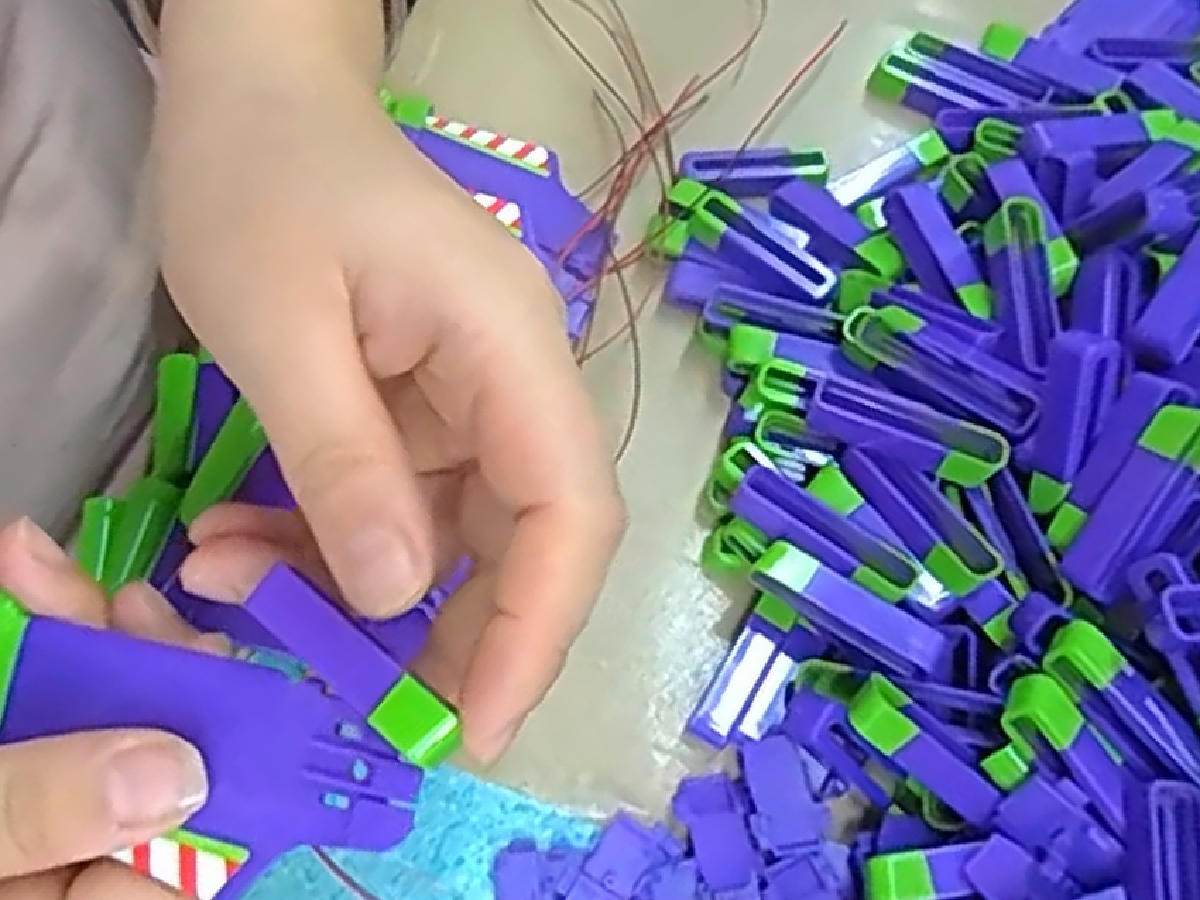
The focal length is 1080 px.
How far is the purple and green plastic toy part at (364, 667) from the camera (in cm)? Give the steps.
Endpoints: (259, 583), (450, 755)
Real size ≈ 4.3 cm
Size in pixels = sqrt((450 - 259)^2 + (755 - 583)^2) = 257 px
Depth = focal length * real size / size in pixels = 1080 * 4.3 / 257 = 18.1 cm
